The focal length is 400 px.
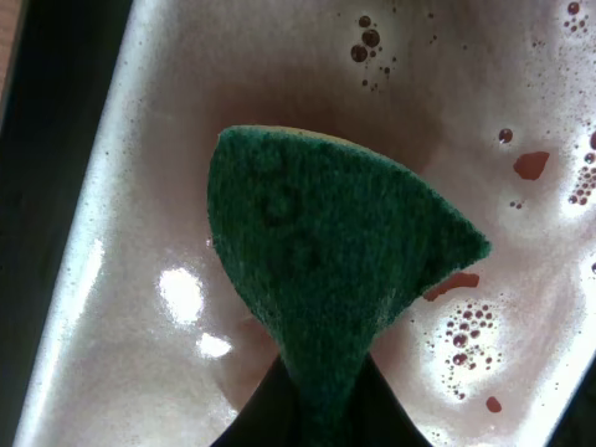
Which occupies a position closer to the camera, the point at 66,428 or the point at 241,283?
the point at 241,283

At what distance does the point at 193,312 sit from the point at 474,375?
9.7 centimetres

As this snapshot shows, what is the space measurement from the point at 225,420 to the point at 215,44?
118 mm

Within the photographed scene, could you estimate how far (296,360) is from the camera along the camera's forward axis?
0.08 metres

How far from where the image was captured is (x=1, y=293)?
10.0 cm

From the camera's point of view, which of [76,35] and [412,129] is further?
[412,129]

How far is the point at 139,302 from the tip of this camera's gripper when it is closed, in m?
0.06

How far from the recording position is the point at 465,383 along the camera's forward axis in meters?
0.14

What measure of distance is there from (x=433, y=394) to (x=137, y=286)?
0.344 feet

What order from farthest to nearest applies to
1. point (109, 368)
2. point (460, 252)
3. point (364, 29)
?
point (109, 368) > point (364, 29) > point (460, 252)

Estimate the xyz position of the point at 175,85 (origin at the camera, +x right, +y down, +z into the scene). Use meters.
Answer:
(-0.033, -0.038, 0.112)

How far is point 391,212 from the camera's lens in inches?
3.05

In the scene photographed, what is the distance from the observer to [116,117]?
112 mm

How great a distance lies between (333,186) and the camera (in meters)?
0.08

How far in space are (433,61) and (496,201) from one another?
4.6 cm

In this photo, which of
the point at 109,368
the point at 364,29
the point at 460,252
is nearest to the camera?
the point at 460,252

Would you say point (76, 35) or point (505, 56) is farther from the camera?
point (505, 56)

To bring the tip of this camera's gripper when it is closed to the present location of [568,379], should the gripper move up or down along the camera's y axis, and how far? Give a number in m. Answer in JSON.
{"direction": "down", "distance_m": 0.022}

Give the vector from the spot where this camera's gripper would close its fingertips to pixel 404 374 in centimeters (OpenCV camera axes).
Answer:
(3.1, 1.8, 4.0)

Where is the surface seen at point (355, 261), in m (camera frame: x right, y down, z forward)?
(0.011, 0.007, 0.077)

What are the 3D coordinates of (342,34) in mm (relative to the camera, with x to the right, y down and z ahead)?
(12, -52, 109)

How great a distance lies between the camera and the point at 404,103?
11.4cm

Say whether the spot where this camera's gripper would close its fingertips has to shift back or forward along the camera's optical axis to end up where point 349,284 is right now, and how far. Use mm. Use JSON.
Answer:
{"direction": "back", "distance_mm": 18}

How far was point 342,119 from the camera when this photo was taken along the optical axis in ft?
0.38

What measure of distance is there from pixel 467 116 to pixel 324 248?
70 millimetres

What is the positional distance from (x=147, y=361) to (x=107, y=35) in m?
0.10

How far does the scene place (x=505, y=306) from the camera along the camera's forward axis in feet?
0.43
